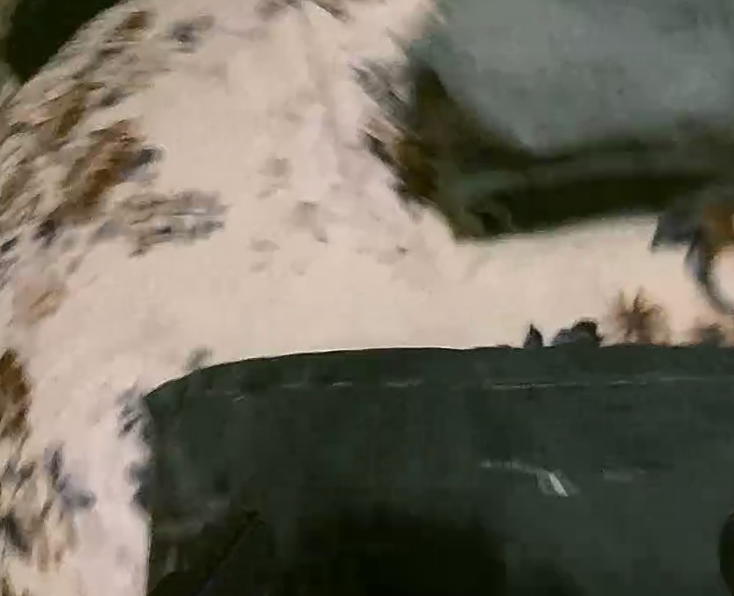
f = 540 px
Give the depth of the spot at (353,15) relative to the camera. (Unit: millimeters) 482 mm from the camera.
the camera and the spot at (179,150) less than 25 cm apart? no
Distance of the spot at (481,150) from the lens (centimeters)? It's roughly 26.1 cm from the lens.
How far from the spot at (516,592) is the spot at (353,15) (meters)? My estimate is 0.505 m.
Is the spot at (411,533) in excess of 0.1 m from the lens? yes
